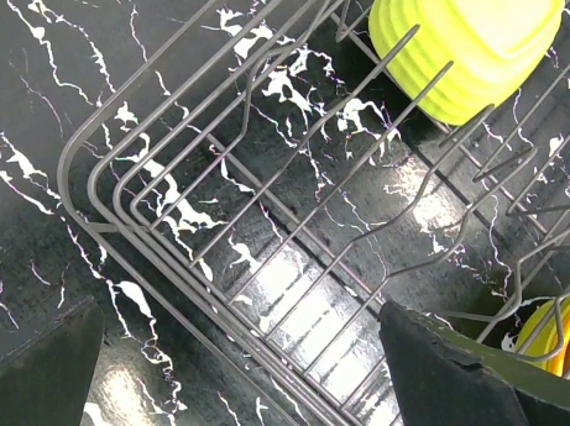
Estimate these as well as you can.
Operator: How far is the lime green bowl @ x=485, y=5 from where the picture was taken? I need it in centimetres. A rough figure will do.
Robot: About 25 cm.
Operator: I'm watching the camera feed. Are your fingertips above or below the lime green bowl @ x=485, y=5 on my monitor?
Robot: Below.
